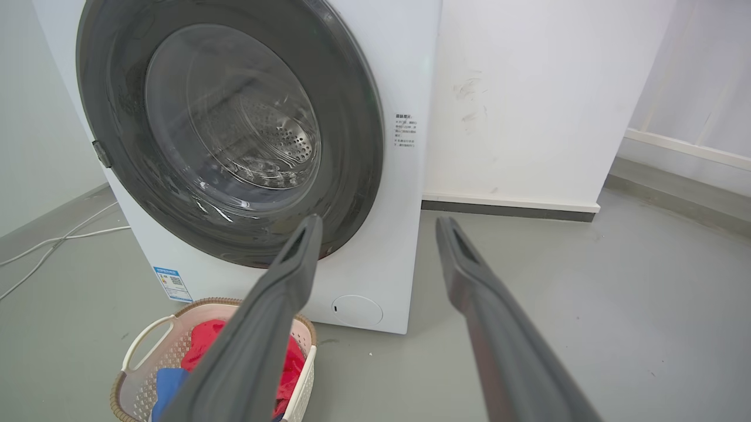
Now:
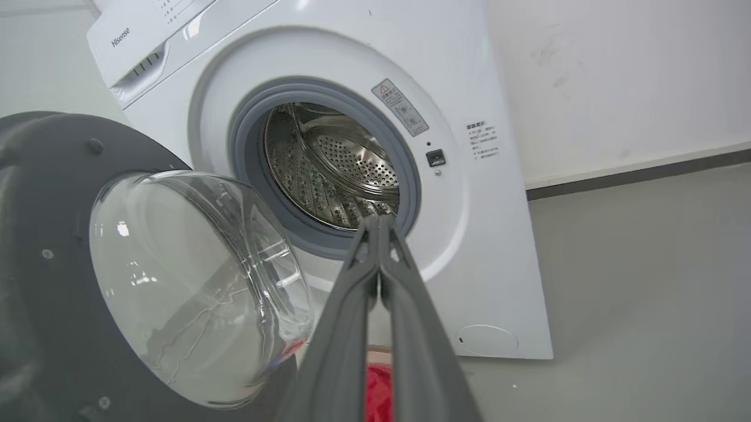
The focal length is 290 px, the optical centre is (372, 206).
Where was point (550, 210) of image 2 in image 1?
[433, 220]
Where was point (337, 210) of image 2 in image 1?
[243, 163]
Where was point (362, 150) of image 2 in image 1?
[286, 118]
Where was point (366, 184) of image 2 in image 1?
[280, 151]
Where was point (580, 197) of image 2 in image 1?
[457, 217]
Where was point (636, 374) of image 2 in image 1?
[464, 353]
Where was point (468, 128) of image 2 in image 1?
[396, 116]
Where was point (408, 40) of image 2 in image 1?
[371, 21]
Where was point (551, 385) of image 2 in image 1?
[401, 356]
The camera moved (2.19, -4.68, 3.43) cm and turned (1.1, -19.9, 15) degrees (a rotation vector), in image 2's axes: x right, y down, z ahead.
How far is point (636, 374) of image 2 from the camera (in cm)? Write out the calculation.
In image 1: (464, 353)
Lens distortion: too large to triangulate
Depth by eye ~ 47.9 cm
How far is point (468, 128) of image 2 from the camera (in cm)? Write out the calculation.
In image 1: (396, 116)
Lens distortion: small
Without the rotation = (396, 116) rotated by (-1.1, 19.9, -15) degrees = (477, 98)
Parallax in y = 98 - 128 = -30 px
Pixels from centre = 98 - 206 = -108 px
Depth = (focal length * move down - pixels from centre * move ahead) / parallax = (290 * (-4.68) - (-108) * 3.43) / (-30) = (-1357.2 - (-370.44)) / (-30) = -986.76 / (-30) = 32.9 cm
